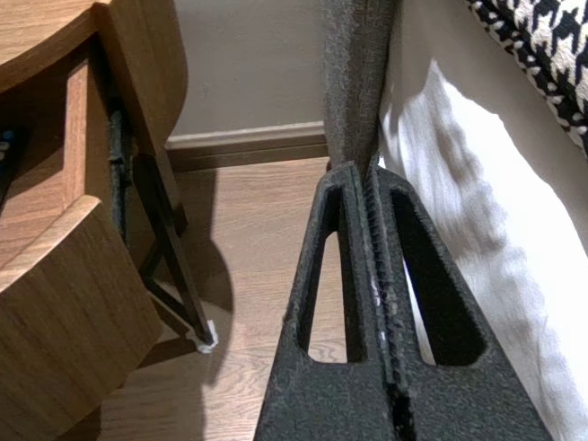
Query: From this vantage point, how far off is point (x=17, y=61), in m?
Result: The camera is 0.366 meters from point (x=17, y=61).
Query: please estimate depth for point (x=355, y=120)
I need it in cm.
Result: I'd estimate 61.8 centimeters.
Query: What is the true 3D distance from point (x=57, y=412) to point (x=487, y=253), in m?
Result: About 0.252 meters, straight-line.
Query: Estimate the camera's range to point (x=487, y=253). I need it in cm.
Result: The camera is 31.2 centimeters from point (x=487, y=253).
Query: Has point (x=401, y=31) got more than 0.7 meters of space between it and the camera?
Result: No.
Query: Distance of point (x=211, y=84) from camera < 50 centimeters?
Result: No.
